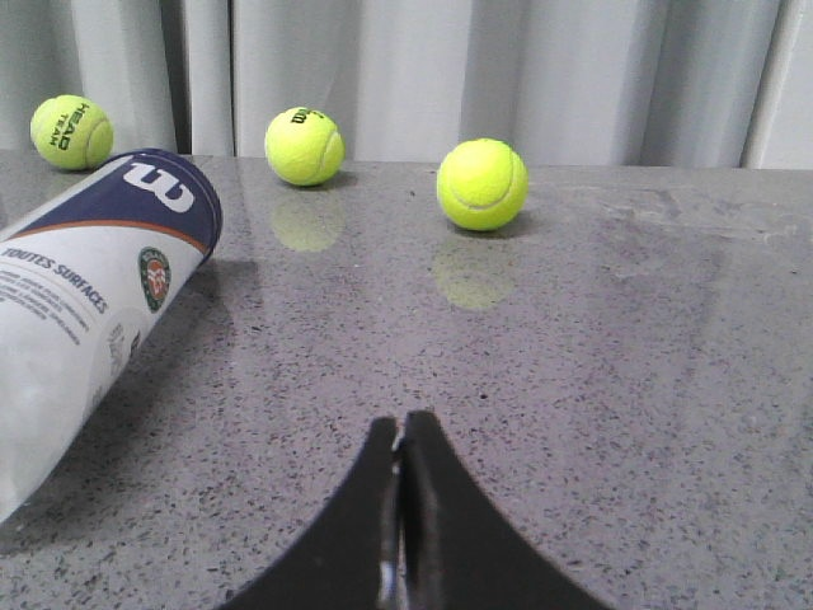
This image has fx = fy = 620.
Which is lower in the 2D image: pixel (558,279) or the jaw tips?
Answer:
the jaw tips
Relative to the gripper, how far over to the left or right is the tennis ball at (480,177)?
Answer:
4.9 centimeters to the right
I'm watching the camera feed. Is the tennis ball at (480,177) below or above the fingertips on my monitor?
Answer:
above
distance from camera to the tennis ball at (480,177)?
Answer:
43.7 centimeters
